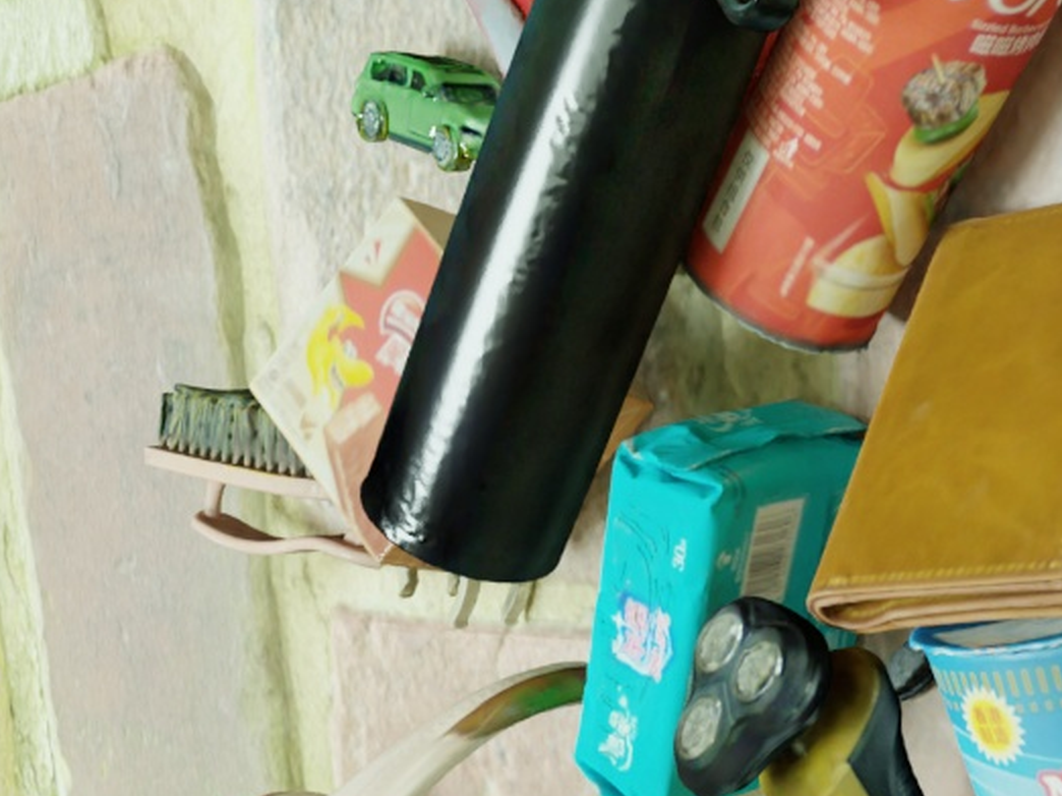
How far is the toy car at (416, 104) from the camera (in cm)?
71.0
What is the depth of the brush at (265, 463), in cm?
81.4
